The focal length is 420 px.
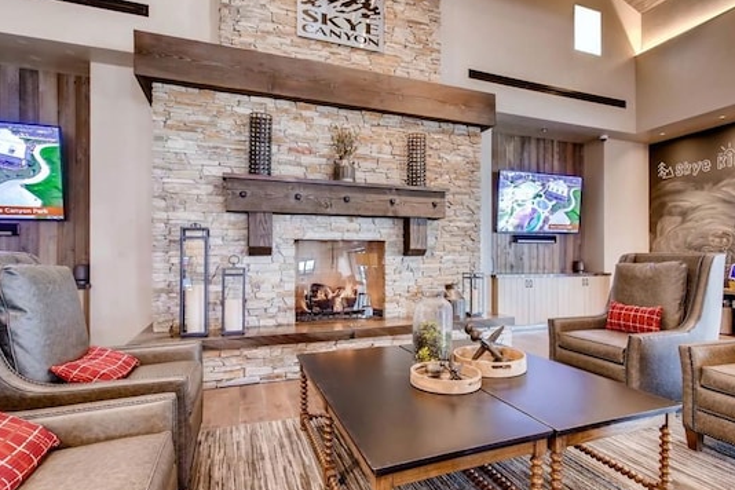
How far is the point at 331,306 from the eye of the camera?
14.9 feet

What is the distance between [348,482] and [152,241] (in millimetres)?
2900

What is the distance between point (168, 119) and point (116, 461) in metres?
3.27

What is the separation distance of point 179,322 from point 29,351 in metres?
1.89

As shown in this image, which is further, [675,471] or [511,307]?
[511,307]

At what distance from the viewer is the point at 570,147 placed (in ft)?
21.9

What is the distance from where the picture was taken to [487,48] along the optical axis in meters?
5.34

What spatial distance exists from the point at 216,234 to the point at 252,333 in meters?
0.99

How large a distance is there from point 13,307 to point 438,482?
2012 mm

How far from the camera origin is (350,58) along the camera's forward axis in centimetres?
451

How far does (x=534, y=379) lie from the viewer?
2.04 meters

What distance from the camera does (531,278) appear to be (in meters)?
5.88

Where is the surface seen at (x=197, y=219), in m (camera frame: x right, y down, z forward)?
(-1.55, -0.23, 3.97)

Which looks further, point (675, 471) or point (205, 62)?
point (205, 62)

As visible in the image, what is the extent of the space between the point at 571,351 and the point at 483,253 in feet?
8.28

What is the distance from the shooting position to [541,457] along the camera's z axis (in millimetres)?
1478

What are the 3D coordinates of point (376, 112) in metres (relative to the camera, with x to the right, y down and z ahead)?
(0.11, -1.42, 4.53)

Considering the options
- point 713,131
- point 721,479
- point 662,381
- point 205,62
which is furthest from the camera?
point 713,131

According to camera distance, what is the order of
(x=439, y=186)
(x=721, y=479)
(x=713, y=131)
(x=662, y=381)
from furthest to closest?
(x=713, y=131) > (x=439, y=186) > (x=662, y=381) > (x=721, y=479)

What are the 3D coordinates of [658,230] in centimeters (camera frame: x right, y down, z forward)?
(463, -23, 639)

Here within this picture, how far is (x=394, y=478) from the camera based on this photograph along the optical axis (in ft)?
4.13

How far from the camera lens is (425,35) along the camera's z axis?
15.7 feet

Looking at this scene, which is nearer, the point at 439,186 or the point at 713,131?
the point at 439,186
